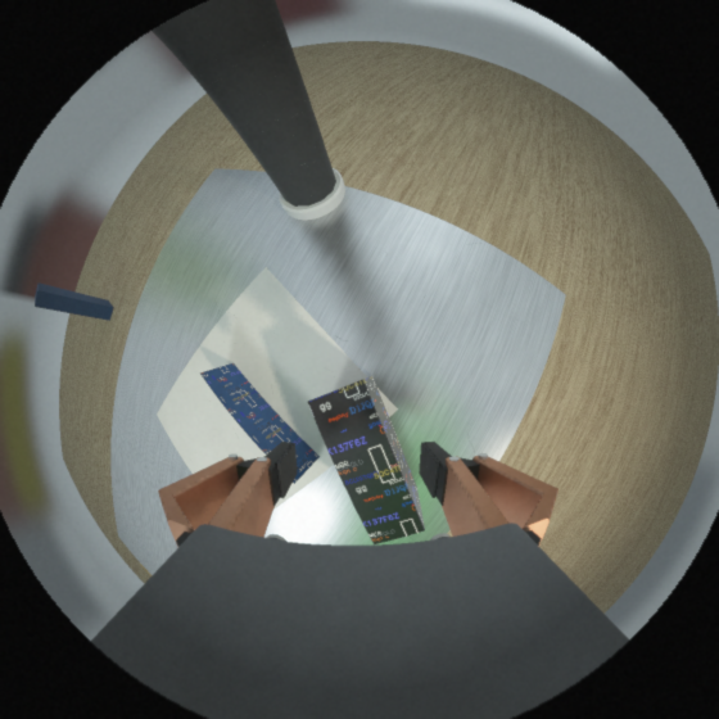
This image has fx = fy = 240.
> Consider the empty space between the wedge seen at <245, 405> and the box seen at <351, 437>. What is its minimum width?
4.5 centimetres
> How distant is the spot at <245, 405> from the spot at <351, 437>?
14.3 centimetres
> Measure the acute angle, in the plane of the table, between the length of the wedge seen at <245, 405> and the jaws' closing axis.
43°
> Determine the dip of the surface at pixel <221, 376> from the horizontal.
71°
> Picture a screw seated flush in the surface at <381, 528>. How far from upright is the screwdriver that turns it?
0°
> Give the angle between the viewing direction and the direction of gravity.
8°
